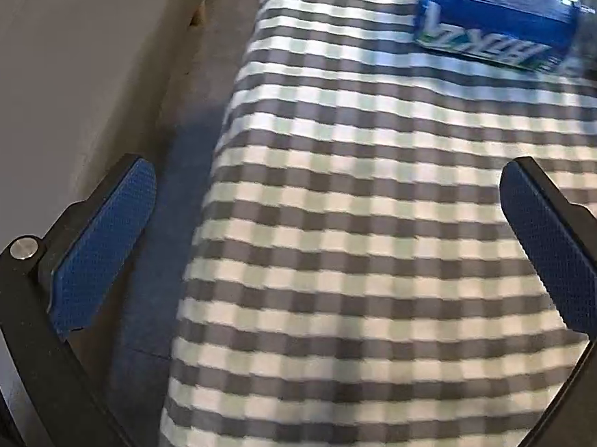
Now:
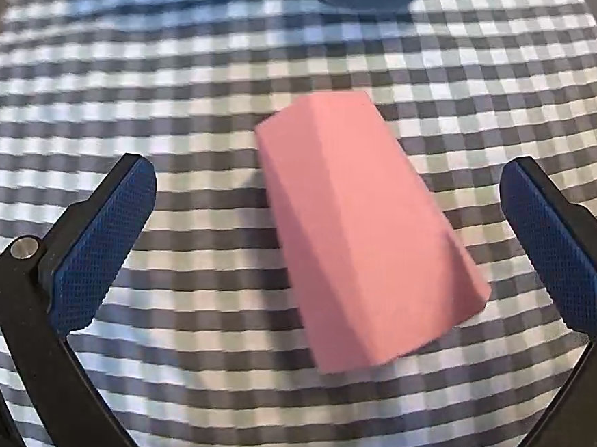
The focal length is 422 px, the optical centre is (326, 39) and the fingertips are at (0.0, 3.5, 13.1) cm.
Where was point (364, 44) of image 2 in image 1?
out of view
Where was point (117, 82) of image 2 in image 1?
[448, 146]
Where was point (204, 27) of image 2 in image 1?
[520, 106]
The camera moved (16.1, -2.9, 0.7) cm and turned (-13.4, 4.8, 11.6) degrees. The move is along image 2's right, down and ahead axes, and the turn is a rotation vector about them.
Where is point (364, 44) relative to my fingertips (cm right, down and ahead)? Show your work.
Same point in image 1: out of view, so can't triangulate
Estimated depth ~ 22.3 cm
Right of the camera = (x - centre x) * depth / focal length = (364 - 326) * 22.3 / 422 = 2.0 cm
Down from the camera = (y - centre y) * depth / focal length = (44 - 39) * 22.3 / 422 = 0.3 cm
From the fingertips = (right, down, depth) - fingertips = (2.0, 0.3, 22.3) - (0.0, 3.5, 13.1) = (2.0, -3.2, 9.2) cm
If I closed now, would that point be between the fingertips? no
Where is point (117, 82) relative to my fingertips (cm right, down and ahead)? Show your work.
Same point in image 1: (448, 146)
Lens distortion: too large to triangulate
Estimated depth ~ 20.5 cm
Right of the camera ~ -11.2 cm
Down from the camera ~ 2.3 cm
From the fingertips = (right, down, depth) - fingertips = (-11.2, 2.3, 20.5) - (0.0, 3.5, 13.1) = (-11.2, -1.2, 7.4) cm
If I closed now, would that point be between the fingertips? no
